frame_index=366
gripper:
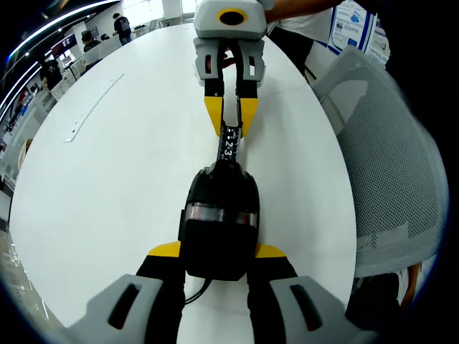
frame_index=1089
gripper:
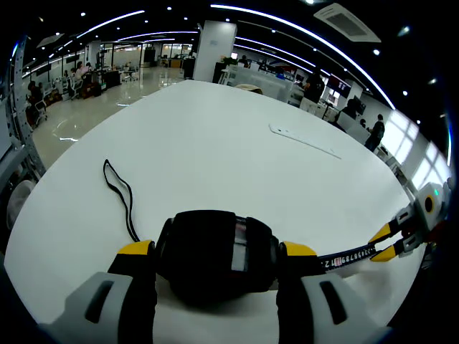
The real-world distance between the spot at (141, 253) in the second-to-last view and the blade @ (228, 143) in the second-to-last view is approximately 16.0 centimeters.
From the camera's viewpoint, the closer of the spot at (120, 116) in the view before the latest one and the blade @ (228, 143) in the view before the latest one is the blade @ (228, 143) in the view before the latest one.
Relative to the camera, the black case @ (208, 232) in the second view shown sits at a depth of 7.9 centimeters.
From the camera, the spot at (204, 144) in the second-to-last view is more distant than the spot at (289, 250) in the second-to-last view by 6.1 centimeters.
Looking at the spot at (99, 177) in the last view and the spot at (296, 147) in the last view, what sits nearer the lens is the spot at (99, 177) in the last view.
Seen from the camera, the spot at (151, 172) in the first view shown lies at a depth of 18.5 centimeters.
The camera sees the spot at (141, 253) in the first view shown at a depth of 13.9 centimeters.
